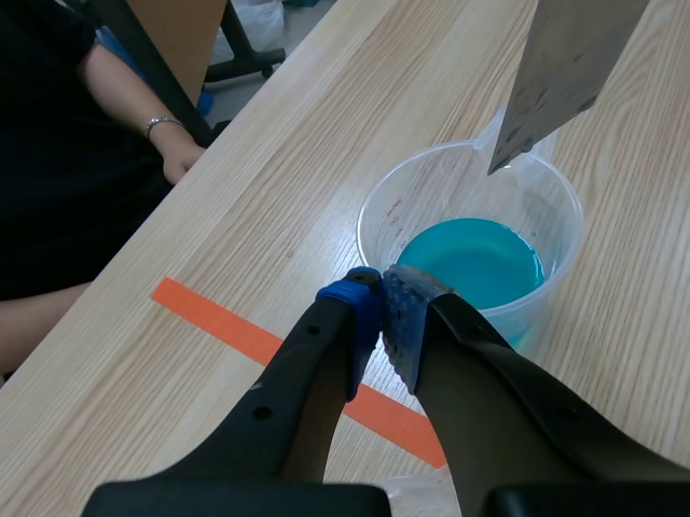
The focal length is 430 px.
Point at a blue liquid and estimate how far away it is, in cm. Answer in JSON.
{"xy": [478, 257], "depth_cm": 24.7}
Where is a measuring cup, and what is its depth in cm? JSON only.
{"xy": [439, 185], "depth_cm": 22.8}
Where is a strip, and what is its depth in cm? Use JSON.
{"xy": [405, 428], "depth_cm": 23.1}
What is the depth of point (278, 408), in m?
0.067
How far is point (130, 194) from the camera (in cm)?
53.7
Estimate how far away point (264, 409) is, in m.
0.068
